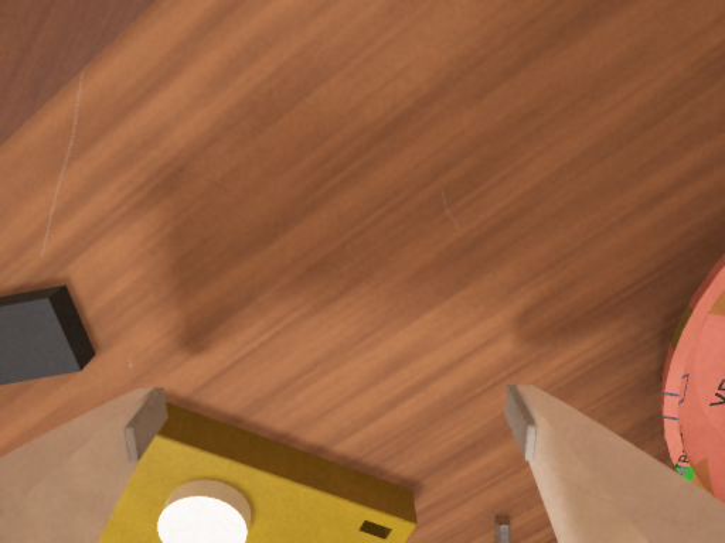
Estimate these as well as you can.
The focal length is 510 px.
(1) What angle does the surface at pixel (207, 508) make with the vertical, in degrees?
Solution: 90°.
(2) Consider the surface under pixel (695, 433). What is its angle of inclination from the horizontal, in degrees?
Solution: 40°.
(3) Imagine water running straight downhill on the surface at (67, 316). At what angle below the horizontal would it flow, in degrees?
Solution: 90°.
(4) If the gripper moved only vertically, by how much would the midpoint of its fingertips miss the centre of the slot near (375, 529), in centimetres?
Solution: 6.0 cm.
